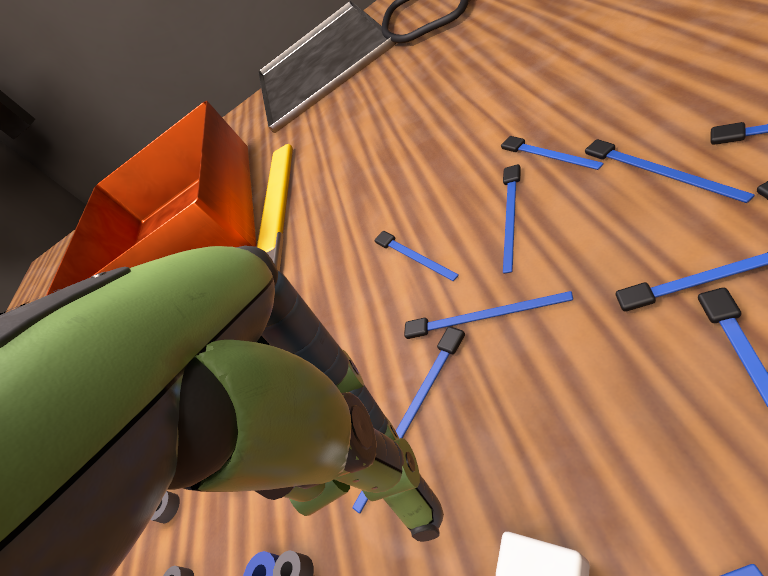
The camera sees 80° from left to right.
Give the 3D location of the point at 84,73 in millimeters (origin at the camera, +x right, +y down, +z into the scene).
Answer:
(-1342, -961, 2046)

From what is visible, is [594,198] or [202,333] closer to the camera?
[202,333]

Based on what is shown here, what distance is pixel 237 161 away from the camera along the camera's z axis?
918 millimetres

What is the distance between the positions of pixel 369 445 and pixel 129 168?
110.5cm

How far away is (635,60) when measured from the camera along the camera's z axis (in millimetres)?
555

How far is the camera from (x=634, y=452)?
0.32 meters

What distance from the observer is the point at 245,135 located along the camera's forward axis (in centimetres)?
111.8

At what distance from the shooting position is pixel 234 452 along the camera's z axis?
79 millimetres

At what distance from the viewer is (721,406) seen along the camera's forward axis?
1.005 feet

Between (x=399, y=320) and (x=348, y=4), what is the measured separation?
114.4cm

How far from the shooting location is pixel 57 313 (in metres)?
0.07

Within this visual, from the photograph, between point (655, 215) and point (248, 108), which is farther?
point (248, 108)

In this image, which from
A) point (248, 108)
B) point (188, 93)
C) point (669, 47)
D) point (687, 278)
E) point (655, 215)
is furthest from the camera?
point (188, 93)

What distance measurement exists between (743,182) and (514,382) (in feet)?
0.86

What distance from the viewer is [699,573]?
0.27 metres

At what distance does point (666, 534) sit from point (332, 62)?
1.11 m

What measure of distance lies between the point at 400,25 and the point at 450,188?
0.63 metres

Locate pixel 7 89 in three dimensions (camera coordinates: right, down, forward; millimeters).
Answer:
(-1658, -874, 2011)

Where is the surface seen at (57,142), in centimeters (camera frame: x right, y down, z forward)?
(-156.8, -69.9, 219.3)

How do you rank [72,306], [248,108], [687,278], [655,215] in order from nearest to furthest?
[72,306]
[687,278]
[655,215]
[248,108]

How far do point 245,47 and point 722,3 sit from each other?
207.5cm

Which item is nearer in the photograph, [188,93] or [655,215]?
[655,215]

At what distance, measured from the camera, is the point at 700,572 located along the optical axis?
10.42 inches
